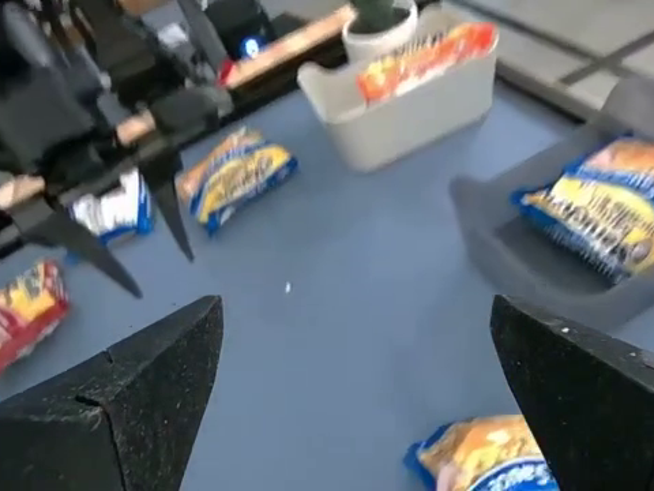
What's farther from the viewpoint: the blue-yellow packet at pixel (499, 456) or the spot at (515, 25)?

It's the spot at (515, 25).

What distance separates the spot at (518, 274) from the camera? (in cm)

Somewhere near 28.3cm.

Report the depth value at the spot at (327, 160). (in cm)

The camera is 52.9cm from the spot at (327, 160).

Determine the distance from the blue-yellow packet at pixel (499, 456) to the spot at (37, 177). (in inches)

About 12.7in apart.

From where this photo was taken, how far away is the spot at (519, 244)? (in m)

About 0.373m from the camera.

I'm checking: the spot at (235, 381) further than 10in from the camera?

yes

